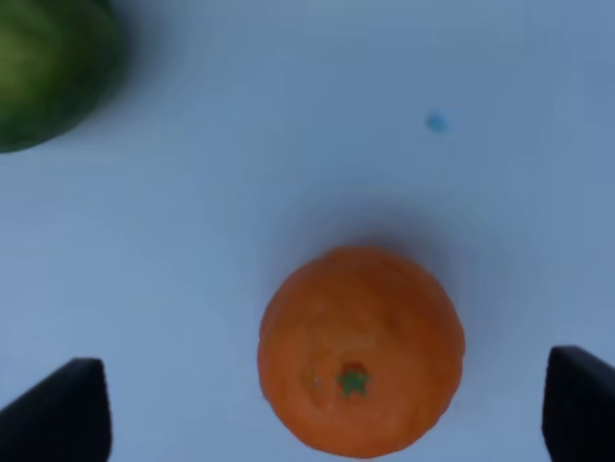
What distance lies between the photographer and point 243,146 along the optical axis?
0.765 ft

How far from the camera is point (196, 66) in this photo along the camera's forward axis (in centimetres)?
23.0

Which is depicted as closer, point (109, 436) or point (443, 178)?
point (109, 436)

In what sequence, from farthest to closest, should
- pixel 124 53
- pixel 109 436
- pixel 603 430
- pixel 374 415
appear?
pixel 124 53
pixel 374 415
pixel 109 436
pixel 603 430

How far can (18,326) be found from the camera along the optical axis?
0.24 m

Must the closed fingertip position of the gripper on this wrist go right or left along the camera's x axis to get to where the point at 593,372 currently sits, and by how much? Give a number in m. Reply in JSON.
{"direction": "right", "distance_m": 0.046}

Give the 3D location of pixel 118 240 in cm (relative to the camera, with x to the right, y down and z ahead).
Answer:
(-7.7, 0.2, 24.0)

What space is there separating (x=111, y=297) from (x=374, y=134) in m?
0.13

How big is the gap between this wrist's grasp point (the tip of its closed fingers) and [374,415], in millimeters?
62

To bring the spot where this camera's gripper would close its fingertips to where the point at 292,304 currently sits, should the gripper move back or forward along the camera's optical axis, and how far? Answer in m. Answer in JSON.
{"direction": "forward", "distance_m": 0.070}

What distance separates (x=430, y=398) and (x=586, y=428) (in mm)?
78

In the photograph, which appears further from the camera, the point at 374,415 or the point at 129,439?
the point at 129,439

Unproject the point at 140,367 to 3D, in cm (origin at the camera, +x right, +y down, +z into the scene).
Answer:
(-6.9, 5.5, 24.6)

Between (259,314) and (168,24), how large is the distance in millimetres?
121

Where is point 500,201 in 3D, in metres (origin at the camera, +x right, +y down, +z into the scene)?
(0.078, -0.014, 0.233)

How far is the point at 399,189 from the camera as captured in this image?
0.23 metres

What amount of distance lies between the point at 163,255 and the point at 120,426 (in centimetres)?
7.6

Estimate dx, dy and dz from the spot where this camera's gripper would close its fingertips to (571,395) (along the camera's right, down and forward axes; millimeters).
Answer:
(44, -1, -12)

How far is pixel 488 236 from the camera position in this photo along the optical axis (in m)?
0.23

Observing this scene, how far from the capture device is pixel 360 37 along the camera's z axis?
0.23 m

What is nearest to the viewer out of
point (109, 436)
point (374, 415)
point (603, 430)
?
point (603, 430)

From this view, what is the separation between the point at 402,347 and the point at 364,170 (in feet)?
0.27

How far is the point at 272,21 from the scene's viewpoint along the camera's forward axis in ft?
0.74

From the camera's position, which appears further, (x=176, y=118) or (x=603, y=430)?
(x=176, y=118)

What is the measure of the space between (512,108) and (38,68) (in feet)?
0.55

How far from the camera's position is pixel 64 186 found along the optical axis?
0.24 meters

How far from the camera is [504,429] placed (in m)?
0.24
